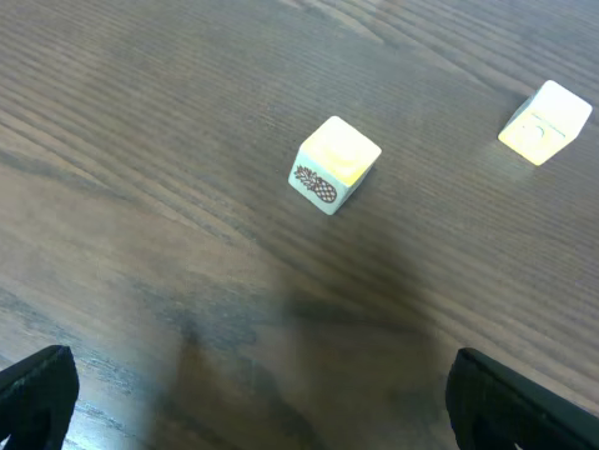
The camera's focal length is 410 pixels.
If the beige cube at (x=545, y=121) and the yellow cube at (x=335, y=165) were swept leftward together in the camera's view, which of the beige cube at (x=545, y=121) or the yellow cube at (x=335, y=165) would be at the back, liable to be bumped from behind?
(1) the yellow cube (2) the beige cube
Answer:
(2)
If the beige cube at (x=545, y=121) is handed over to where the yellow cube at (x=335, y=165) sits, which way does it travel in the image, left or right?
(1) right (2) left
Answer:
(2)
